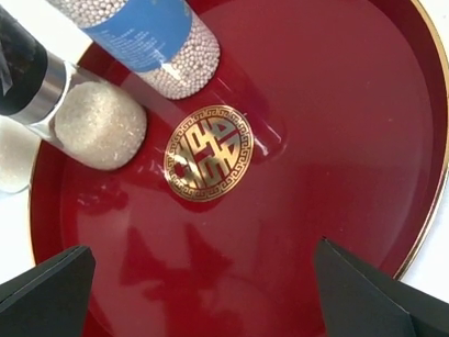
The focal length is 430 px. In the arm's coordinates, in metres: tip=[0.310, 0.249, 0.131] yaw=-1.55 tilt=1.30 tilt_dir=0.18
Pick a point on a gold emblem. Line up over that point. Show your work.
Gold emblem: pixel (210, 149)
Where the gripper would land: (306, 295)
Gap right in the picture: about -0.058 m
Gap up in the picture: about 0.102 m
Picture right, in the arm's axes = (cos(yaw), sin(yaw)) = (cos(-1.55), sin(-1.55)) = (0.021, -1.000)
Picture up, in the arm's axes = (-sin(yaw), cos(yaw)) = (1.000, 0.021)
Move = gap right * picture right + gap up * picture up = -0.058 * (0.021, -1.000) + 0.102 * (1.000, 0.021) = (0.101, 0.060) m
Target = tip + move = (0.310, 0.249) + (0.101, 0.060) = (0.411, 0.309) m
Length of the move = sqrt(0.101^2 + 0.060^2) = 0.117 m
Lined up before moving (within 0.02 m)? 0.117 >= 0.02, so no
